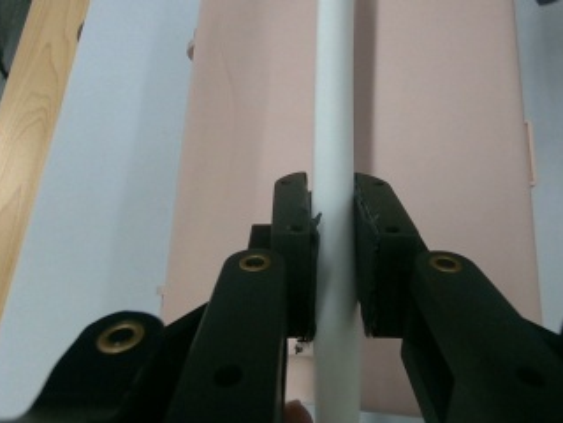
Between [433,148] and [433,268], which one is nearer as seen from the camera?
[433,268]

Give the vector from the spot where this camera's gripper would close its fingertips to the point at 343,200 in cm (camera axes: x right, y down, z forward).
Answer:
(0.6, 0.1, -0.5)

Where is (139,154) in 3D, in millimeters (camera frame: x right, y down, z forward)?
(-128, -52, 354)

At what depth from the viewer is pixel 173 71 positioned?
0.37 meters

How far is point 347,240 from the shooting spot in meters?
0.10

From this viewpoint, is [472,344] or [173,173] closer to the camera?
[472,344]

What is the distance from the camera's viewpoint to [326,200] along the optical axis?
0.335 ft

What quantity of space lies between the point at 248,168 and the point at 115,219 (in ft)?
0.69

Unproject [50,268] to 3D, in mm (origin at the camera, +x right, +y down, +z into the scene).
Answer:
(-198, 49, 338)

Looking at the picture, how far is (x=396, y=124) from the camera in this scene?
0.533 ft

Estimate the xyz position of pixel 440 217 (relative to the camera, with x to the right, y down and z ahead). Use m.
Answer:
(0.064, 0.002, 0.150)

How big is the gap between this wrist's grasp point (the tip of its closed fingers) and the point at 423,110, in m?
0.08

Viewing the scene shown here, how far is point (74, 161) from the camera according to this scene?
0.36 metres

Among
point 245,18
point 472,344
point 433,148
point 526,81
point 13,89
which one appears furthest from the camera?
point 13,89

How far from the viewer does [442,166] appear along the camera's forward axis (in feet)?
0.51

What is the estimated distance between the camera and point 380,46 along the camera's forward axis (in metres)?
0.17

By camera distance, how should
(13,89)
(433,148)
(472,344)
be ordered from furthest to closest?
(13,89), (433,148), (472,344)

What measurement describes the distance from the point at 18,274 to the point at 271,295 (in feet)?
1.16

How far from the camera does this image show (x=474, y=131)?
0.15 meters

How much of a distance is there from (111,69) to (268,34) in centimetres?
24.7

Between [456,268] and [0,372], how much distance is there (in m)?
0.38

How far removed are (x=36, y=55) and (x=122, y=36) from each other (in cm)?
10.4

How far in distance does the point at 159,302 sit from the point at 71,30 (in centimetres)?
30.5

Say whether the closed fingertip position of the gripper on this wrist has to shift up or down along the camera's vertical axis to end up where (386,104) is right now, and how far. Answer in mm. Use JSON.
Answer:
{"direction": "up", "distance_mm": 42}

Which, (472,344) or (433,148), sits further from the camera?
(433,148)

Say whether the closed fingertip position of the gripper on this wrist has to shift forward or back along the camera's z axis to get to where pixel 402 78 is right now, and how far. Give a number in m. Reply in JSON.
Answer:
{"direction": "forward", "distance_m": 0.059}

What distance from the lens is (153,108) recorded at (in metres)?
0.36
